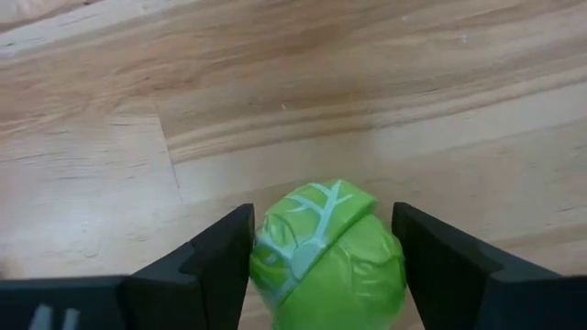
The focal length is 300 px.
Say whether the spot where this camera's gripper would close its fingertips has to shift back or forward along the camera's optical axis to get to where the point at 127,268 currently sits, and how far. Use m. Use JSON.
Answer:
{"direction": "forward", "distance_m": 0.025}

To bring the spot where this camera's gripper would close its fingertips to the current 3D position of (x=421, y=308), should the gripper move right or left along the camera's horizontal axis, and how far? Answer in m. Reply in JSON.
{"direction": "right", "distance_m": 0.025}

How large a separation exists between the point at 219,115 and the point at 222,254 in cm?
6.8

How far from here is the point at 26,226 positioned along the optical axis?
0.137m

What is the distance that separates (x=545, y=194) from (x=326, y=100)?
0.090 m

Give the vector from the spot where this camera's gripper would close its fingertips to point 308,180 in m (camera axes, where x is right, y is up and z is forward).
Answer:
(-0.006, 0.013, 0.011)

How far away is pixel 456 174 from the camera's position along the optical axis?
0.114 meters

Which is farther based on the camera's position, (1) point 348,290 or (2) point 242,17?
(2) point 242,17

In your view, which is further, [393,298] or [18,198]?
[18,198]

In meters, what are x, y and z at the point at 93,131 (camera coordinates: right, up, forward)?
(-0.089, 0.015, 0.128)

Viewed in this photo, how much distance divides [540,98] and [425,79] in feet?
0.138

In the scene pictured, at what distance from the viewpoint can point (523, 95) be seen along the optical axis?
109 mm

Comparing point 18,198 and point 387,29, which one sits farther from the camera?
point 18,198

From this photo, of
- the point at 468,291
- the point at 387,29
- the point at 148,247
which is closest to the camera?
the point at 468,291

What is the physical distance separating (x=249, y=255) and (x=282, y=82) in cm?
6.7

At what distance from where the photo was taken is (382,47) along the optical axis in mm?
112

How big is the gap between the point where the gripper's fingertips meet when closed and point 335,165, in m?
0.022

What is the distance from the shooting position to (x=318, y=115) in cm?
11.8

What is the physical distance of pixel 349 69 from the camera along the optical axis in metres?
0.114

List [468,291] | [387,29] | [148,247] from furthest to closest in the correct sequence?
[148,247]
[387,29]
[468,291]

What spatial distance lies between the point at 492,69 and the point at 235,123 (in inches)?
3.93

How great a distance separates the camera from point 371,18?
0.111 m

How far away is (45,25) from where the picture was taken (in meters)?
0.125

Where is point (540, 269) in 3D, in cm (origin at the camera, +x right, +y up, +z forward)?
(5.0, -2.1, 6.1)

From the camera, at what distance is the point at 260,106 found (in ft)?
0.393

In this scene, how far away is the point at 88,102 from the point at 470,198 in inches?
6.41

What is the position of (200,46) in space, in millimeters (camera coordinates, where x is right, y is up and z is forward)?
(-39, 48, 120)
